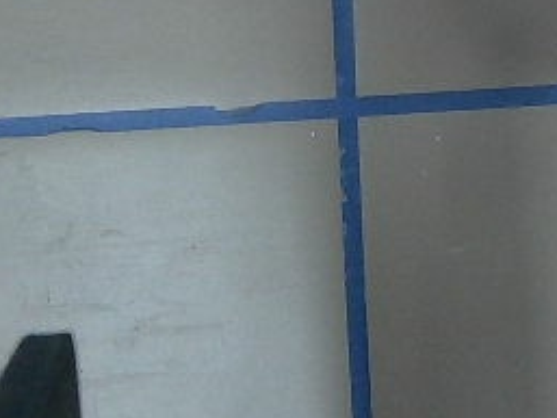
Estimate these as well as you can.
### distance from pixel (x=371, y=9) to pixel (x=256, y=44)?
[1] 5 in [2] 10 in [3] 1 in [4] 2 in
4

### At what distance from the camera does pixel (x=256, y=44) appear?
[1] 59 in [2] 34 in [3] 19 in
3

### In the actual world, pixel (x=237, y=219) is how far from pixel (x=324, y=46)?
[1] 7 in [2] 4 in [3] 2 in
2

